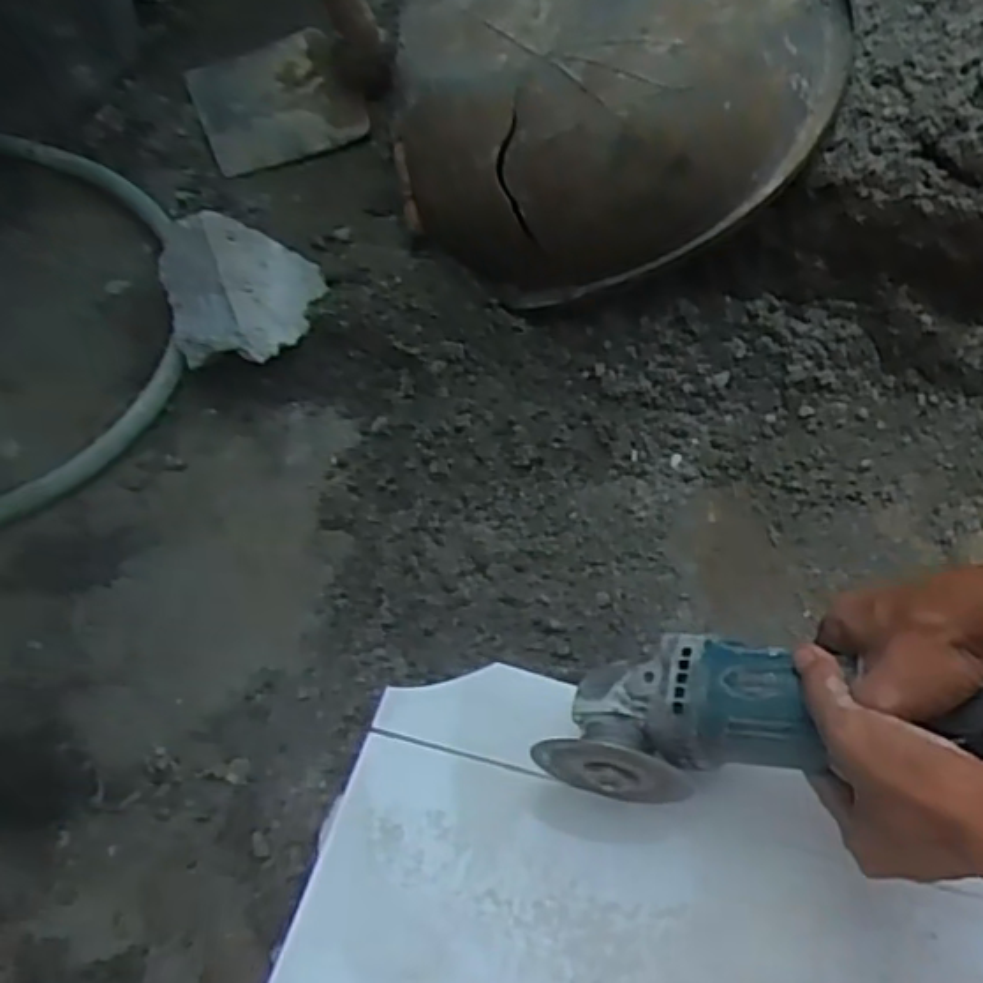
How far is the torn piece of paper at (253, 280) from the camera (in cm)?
83.2
